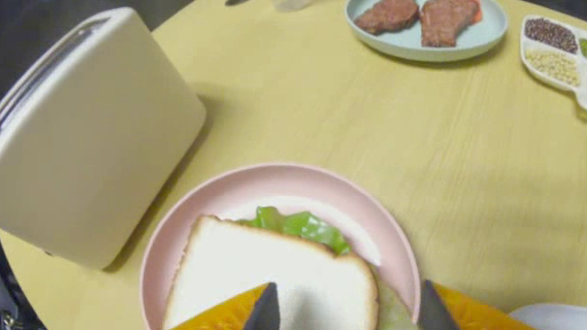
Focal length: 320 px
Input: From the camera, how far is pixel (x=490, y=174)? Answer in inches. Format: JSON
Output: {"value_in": 8.8}
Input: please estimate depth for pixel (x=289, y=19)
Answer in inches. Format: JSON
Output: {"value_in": 17.1}
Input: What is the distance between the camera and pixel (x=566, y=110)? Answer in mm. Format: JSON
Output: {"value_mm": 236}
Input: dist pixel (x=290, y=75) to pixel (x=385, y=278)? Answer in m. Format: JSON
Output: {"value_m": 0.267}
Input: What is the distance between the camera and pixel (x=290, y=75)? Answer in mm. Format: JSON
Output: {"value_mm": 352}
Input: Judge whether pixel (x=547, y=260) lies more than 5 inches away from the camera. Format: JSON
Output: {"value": true}
